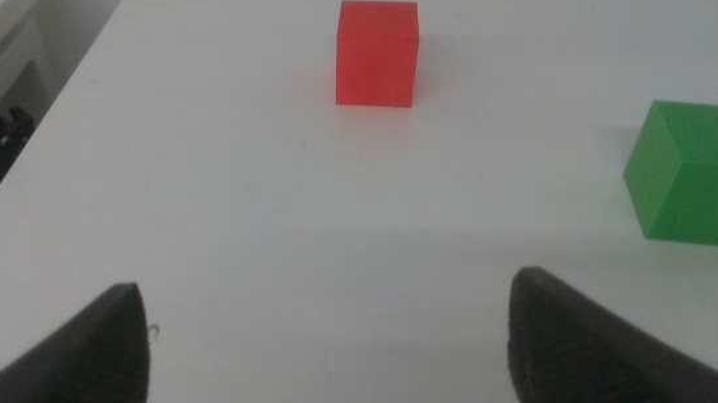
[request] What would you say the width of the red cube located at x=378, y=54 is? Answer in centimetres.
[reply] about 5.0 cm
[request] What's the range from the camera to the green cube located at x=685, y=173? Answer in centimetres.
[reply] about 27.5 cm
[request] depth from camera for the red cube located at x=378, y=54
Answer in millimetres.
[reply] about 370 mm
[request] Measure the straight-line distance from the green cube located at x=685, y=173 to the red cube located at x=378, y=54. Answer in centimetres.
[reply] about 17.7 cm
